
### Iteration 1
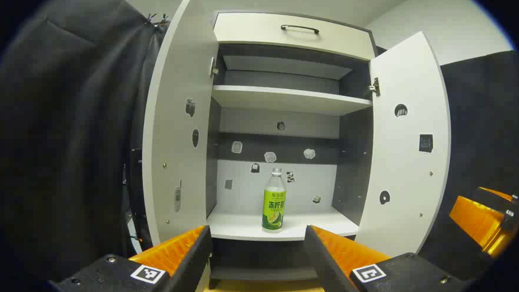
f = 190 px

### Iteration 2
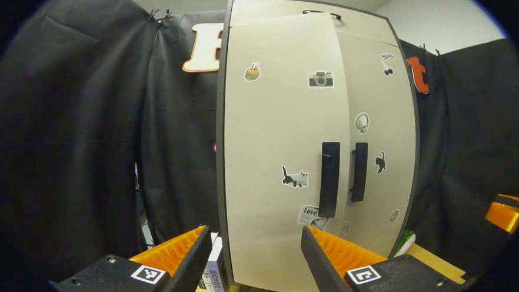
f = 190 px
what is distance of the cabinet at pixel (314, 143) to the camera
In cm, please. 30.4 centimeters
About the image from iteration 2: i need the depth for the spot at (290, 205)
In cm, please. 32.7 centimeters
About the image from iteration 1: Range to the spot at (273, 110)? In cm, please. 71.3 centimeters
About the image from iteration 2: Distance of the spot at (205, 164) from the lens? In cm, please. 72.0 centimeters
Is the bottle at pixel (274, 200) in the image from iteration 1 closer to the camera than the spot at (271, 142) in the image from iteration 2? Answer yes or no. no
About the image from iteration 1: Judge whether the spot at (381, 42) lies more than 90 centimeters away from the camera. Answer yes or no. yes
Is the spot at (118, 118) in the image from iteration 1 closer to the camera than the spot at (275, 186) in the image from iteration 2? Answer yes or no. no
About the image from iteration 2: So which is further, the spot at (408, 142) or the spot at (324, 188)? the spot at (408, 142)
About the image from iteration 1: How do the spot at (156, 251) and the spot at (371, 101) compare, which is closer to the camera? the spot at (156, 251)
